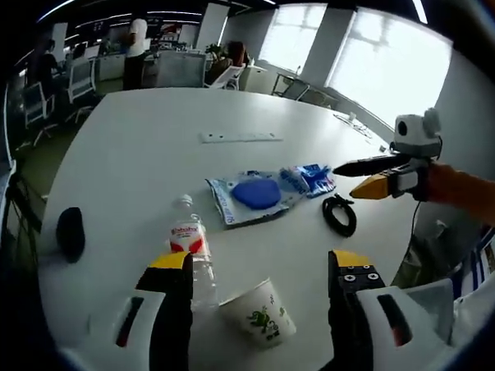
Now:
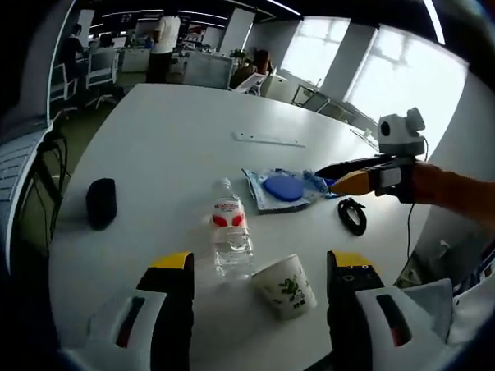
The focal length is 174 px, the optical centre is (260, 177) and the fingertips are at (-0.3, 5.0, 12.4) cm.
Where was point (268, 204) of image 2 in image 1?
[237, 216]
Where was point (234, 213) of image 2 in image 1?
[192, 238]
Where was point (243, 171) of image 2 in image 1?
[207, 181]
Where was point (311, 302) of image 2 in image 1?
[289, 329]
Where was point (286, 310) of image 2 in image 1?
[260, 341]
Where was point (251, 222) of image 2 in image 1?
[218, 240]
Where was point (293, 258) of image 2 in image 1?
[263, 286]
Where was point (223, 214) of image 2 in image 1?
[179, 241]
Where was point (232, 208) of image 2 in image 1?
[190, 232]
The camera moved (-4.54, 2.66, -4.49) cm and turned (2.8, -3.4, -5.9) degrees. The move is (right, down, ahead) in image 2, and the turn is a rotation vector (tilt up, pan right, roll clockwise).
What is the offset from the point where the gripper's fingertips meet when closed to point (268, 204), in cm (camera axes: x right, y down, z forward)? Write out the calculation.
Same point in image 1: (237, 216)
Lens distortion: small
With the camera's turn undone = (237, 216) rotated by (-2.8, 3.4, 5.9) degrees = (243, 223)
Shift in x = 243 − 268 = -25 px
Pixels from centre = 243 − 260 = -17 px
Depth = (focal length × move right − pixels from centre × move ahead) ÷ shift = (174 × (-4.54) − (-17) × (-4.49)) ÷ (-25) = (-789.96 − 76.33) ÷ (-25) = -866.29 ÷ (-25) = 34.7 cm
Right of the camera ≈ 1.4 cm
Down from the camera ≈ 5.4 cm
Offset = (right, down, depth) − fingertips = (1.4, 5.4, 34.7) − (-0.3, 5.0, 12.4) = (1.7, 0.4, 22.3) cm
Would the fingertips close on that exact spot? no
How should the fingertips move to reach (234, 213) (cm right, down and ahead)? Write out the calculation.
Same point in image 1: (192, 238)
Lens distortion: too large to triangulate
Estimated depth ≈ 24.5 cm
Right of the camera = (x − centre x) × depth ÷ focal length = (234 − 260) × 24.5 ÷ 174 = -3.7 cm
Down from the camera = (y − centre y) × depth ÷ focal length = (213 − 177) × 24.5 ÷ 174 = 5.1 cm
Offset = (right, down, depth) − fingertips = (-3.7, 5.1, 24.5) − (-0.3, 5.0, 12.4) = (-3.4, 0.1, 12.1) cm
Would the fingertips close on that exact spot? no
